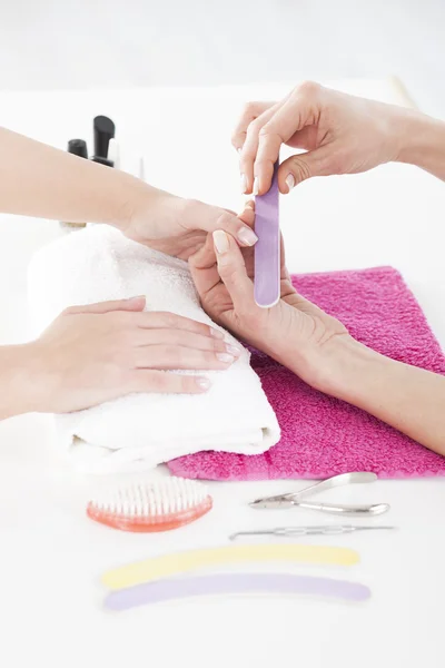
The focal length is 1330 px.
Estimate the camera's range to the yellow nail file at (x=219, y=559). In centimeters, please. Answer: 91
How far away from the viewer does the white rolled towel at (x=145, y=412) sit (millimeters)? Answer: 978
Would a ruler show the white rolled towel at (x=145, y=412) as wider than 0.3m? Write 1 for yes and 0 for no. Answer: 0
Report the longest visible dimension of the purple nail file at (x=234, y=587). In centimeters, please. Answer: 17
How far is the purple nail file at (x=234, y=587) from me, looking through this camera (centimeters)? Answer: 90
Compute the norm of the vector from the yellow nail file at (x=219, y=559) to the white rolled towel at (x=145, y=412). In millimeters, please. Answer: 128
